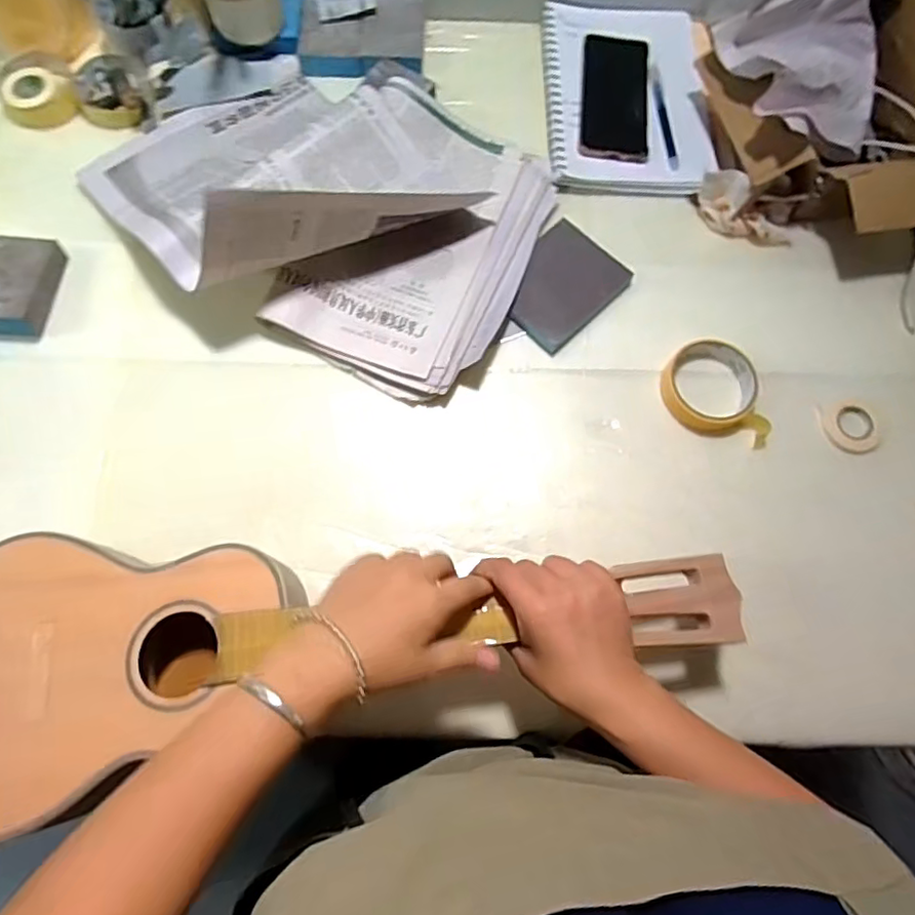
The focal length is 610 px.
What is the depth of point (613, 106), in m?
0.67
